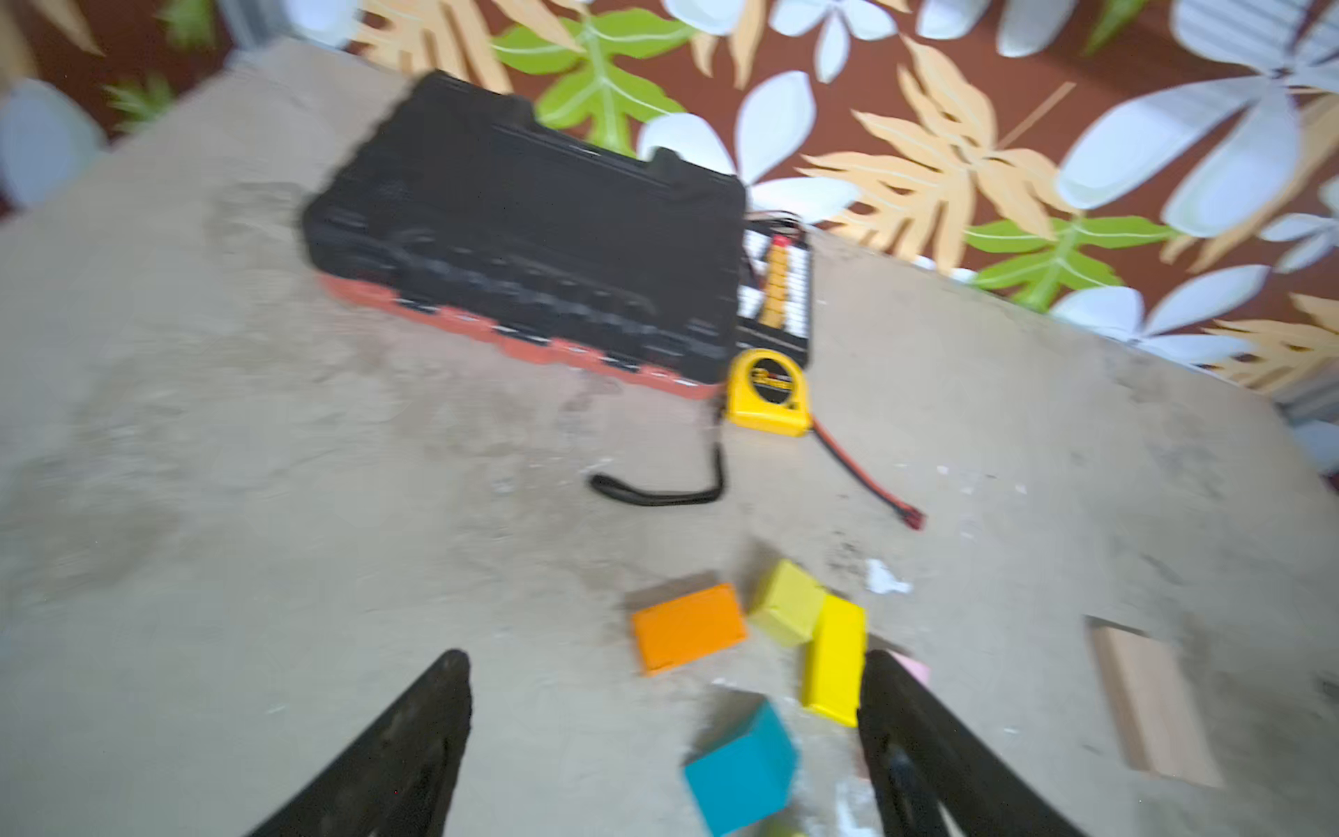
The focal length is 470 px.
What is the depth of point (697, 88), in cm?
44.0
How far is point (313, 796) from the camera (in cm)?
6.1
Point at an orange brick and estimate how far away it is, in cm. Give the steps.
Position in the image: (685, 629)
Endpoints: (638, 646), (740, 610)
Span in pixels = √((740 − 638)² + (646 − 610)²) = 108 px
Actual span ≈ 5.8 cm
Distance from the camera = focal length × actual span / span in pixels = 470 × 5.8 / 108 = 25.2 cm
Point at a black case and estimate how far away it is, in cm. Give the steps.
Position in the image: (588, 245)
Endpoints: (347, 164), (736, 290)
Span in pixels = √((736 − 347)² + (290 − 164)²) = 409 px
Actual span ≈ 25.1 cm
Distance from the camera = focal length × actual span / span in pixels = 470 × 25.1 / 409 = 28.8 cm
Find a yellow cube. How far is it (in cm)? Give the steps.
Position in the image: (788, 602)
Endpoints: (768, 634), (812, 576)
Span in pixels = √((812 − 768)² + (634 − 576)²) = 73 px
Actual span ≈ 3.8 cm
Distance from the camera = focal length × actual span / span in pixels = 470 × 3.8 / 73 = 24.5 cm
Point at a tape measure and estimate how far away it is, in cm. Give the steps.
Position in the image: (769, 390)
Endpoints: (765, 430), (779, 352)
Span in pixels = √((779 − 765)² + (430 − 352)²) = 79 px
Actual span ≈ 5.6 cm
Distance from the camera = focal length × actual span / span in pixels = 470 × 5.6 / 79 = 33.3 cm
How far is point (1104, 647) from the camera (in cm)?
31.3
